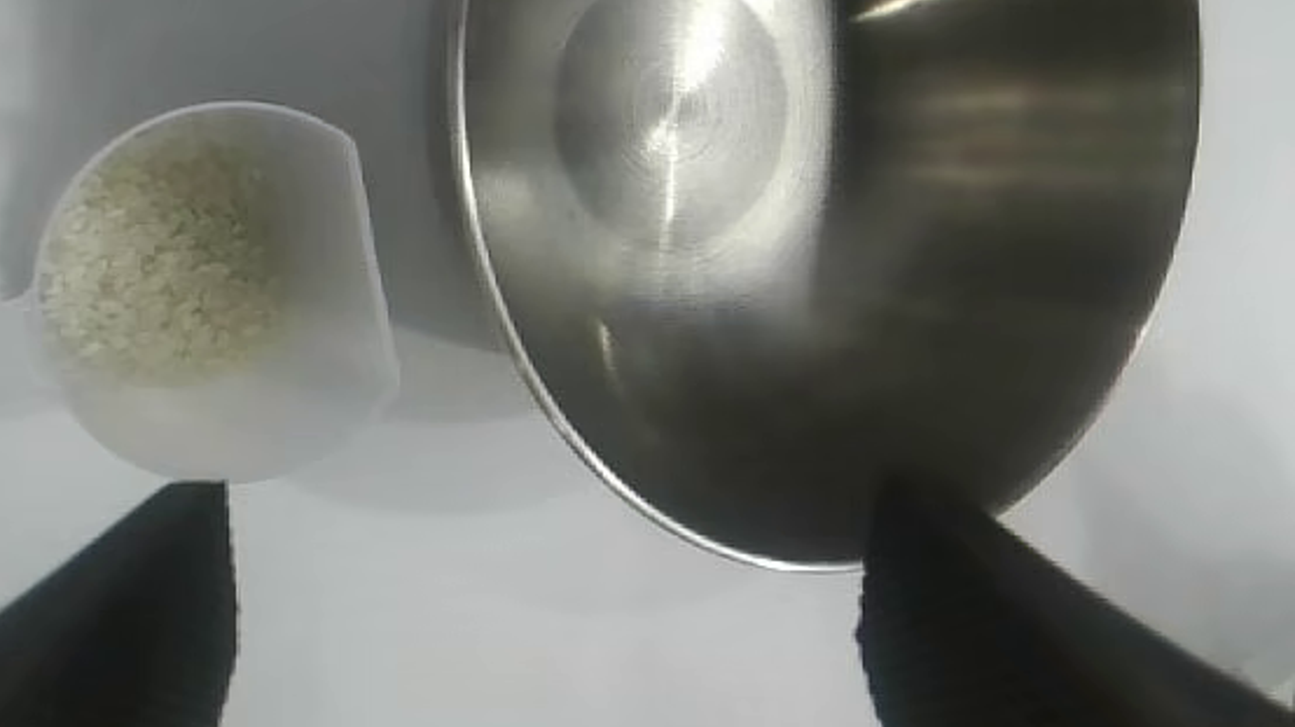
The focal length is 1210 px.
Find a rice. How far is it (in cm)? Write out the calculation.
Pixel: (160, 281)
Endpoints: (163, 136), (163, 384)
Size in pixels = 384 - 136 = 248 px
Real size ~ 6.2 cm
Depth = focal length * real size / size in pixels = 1210 * 6.2 / 248 = 30.2 cm
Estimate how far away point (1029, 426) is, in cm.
30.6
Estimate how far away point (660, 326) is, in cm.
34.4
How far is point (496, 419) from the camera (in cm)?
34.9
